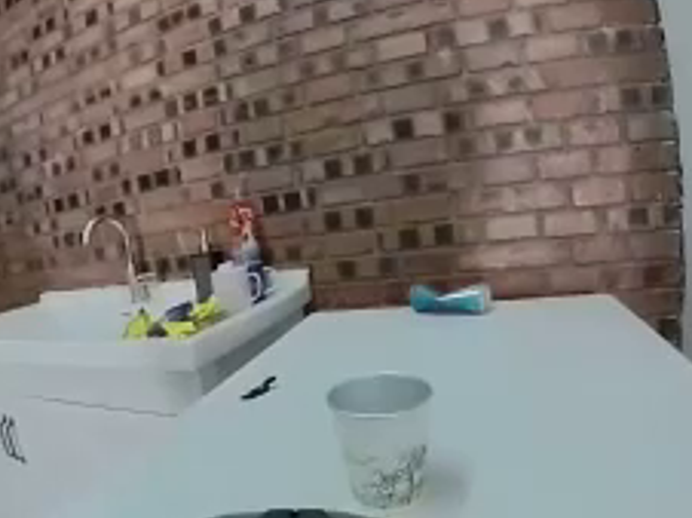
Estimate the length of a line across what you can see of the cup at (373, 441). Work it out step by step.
Physical span: about 5.7 cm
Endpoints: (341, 441), (427, 441)
Span in the image = 427 - 341 = 86 px
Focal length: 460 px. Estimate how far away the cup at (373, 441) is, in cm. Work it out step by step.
Distance = focal length * physical span / span in the image = 460 * 5.7 / 86 = 30.5 cm
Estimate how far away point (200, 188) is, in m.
1.18
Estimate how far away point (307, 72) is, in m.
1.00
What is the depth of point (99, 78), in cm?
124.5
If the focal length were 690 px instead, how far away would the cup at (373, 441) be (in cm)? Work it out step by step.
Distance = focal length * physical span / span in the image = 690 * 5.7 / 86 = 45.7 cm
